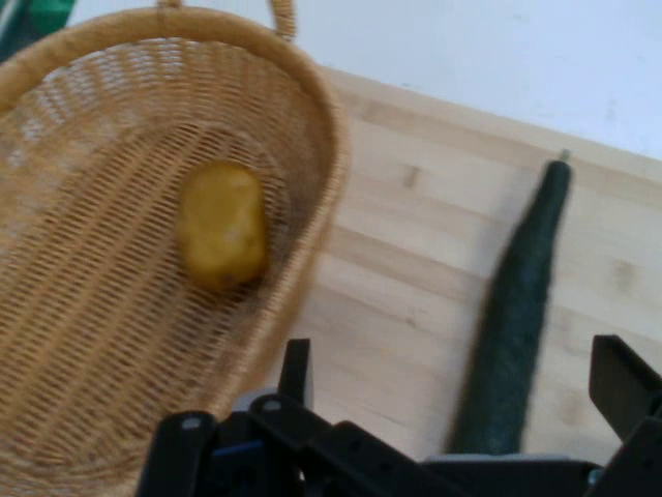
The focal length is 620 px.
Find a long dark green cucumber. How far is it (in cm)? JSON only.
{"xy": [490, 418], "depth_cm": 32.9}
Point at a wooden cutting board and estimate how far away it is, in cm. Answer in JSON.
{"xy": [445, 176], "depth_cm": 45.1}
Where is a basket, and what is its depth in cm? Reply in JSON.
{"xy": [129, 97], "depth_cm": 48.5}
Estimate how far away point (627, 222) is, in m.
0.419
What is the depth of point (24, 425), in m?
0.373
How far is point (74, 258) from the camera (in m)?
0.432
